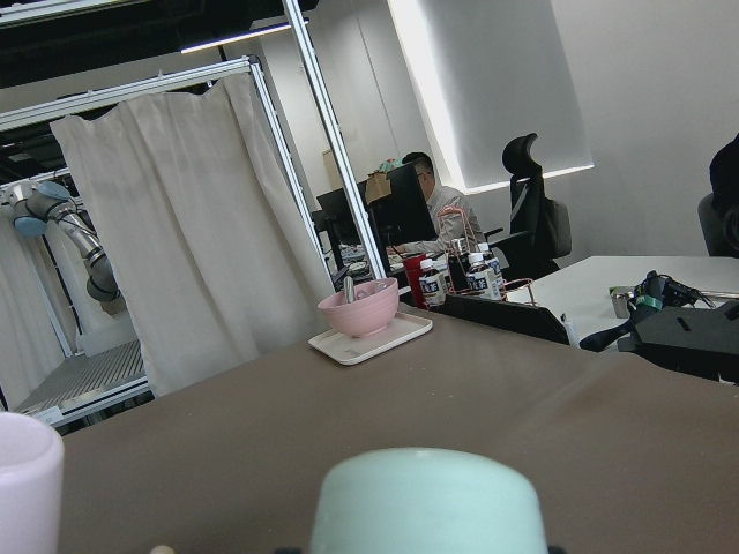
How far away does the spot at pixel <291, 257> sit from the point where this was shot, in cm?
196cm
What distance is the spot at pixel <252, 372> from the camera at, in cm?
124cm
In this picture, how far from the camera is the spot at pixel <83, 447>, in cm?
109cm
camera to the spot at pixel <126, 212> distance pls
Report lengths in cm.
183cm
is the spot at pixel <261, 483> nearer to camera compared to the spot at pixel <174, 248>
yes
